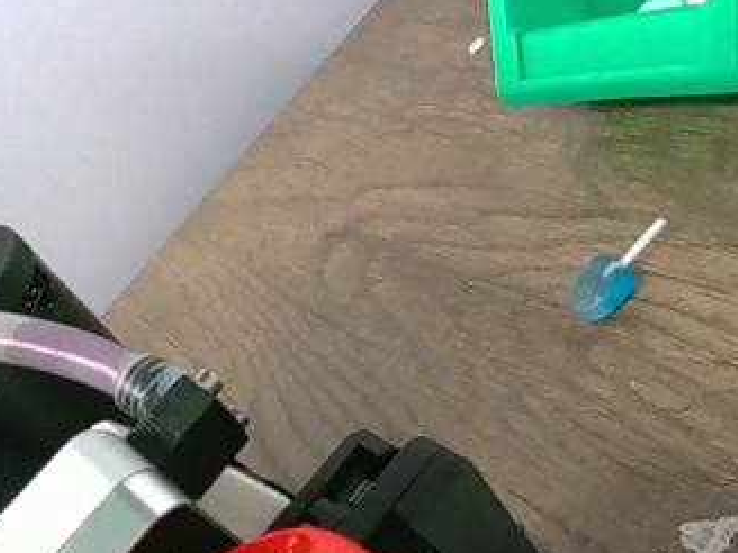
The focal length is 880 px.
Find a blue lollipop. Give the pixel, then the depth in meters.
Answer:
(601,286), 0.291 meters

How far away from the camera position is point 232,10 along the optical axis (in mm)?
687

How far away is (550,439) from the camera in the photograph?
27.3 centimetres

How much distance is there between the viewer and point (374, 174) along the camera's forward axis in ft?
1.58

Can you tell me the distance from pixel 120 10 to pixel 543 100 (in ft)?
1.33

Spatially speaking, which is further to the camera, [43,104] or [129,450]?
[43,104]

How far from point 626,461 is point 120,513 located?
0.526 feet

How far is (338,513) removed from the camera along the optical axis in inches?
7.53

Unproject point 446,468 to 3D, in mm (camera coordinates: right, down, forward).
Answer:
(17, 42, 189)

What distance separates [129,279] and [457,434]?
456 millimetres

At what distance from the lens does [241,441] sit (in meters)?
0.17

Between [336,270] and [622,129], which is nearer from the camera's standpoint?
[622,129]

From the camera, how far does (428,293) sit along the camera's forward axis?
371 millimetres

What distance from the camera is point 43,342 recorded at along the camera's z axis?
0.554 feet

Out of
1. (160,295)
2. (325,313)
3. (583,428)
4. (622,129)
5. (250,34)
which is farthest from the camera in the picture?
(250,34)

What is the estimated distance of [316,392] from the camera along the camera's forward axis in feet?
1.25

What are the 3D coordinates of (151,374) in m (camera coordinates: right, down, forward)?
(-0.040, 0.018, 0.163)

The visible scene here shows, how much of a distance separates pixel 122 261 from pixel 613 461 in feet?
1.70
